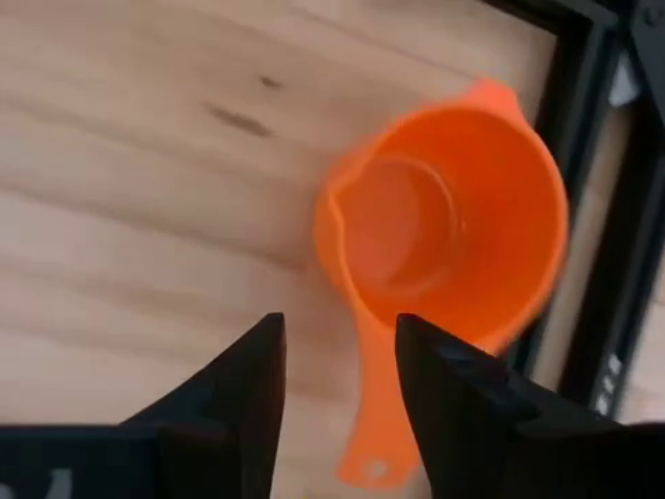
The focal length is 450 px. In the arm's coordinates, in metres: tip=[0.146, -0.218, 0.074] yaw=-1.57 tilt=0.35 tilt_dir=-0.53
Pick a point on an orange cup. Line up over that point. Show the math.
Orange cup: at (441, 219)
Going straight down, the gripper lands at: (289, 282)
Gap right in the image ≈ 0.073 m
Gap up in the image ≈ 0.029 m
Image right, in the arm's axes = (cos(yaw), sin(yaw)) = (cos(-1.57), sin(-1.57)) = (0.001, -1.000)
Image up, in the arm's axes = (-sin(yaw), cos(yaw)) = (1.000, 0.001)
Move = gap right * image right + gap up * image up = 0.073 * (0.001, -1.000) + 0.029 * (1.000, 0.001) = (0.029, -0.073) m
Goal = tip + move = (0.146, -0.218) + (0.029, -0.073) = (0.175, -0.291) m
Length of the move = sqrt(0.029^2 + (-0.073)^2) = 0.079 m
Lined up already (within 0.02 m)? 0.079 >= 0.02, so no
